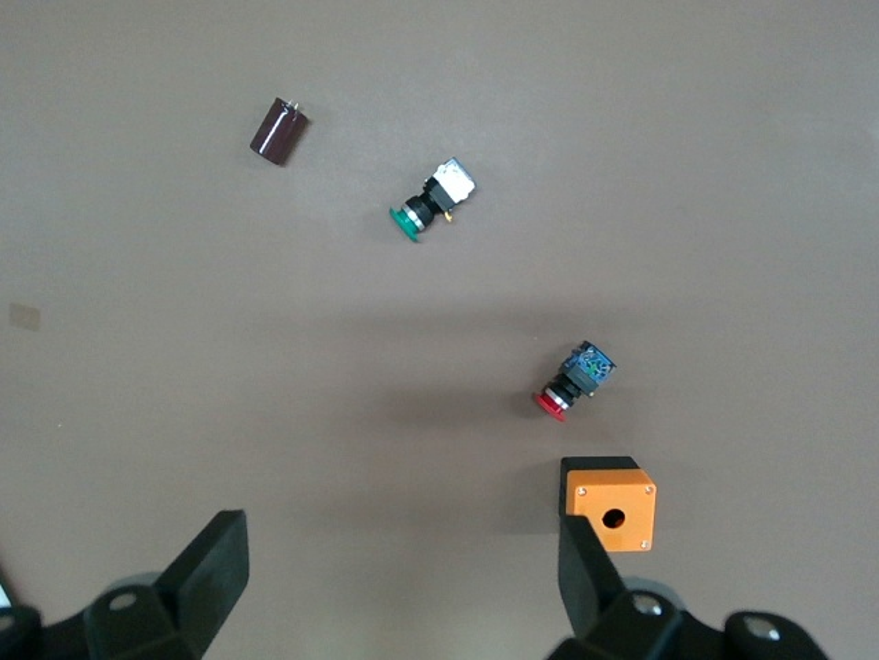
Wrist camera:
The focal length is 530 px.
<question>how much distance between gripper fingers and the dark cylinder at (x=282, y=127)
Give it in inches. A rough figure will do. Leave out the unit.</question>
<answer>16</answer>
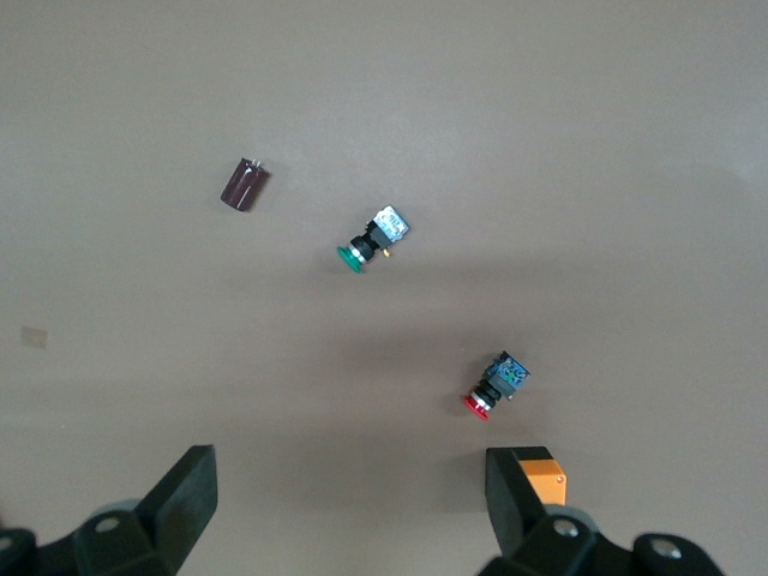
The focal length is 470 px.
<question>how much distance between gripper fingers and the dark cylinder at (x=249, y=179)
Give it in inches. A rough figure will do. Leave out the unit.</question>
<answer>16</answer>
